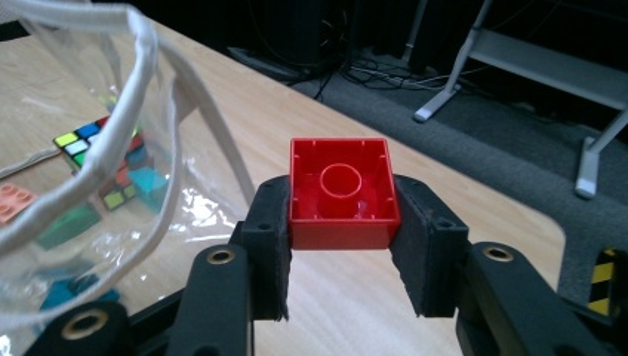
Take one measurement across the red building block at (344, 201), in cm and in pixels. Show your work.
Actual span ~ 3.4 cm
Endpoints: (344, 140), (344, 248)
Span in the image = 248 - 140 = 108 px
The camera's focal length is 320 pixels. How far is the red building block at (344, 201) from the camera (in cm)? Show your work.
Depth = focal length * actual span / span in the image = 320 * 3.4 / 108 = 10.1 cm
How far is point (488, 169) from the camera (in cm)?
142.3
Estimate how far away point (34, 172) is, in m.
0.326
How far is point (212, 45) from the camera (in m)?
1.623
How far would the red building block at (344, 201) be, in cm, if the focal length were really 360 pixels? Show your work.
Depth = focal length * actual span / span in the image = 360 * 3.4 / 108 = 11.3 cm
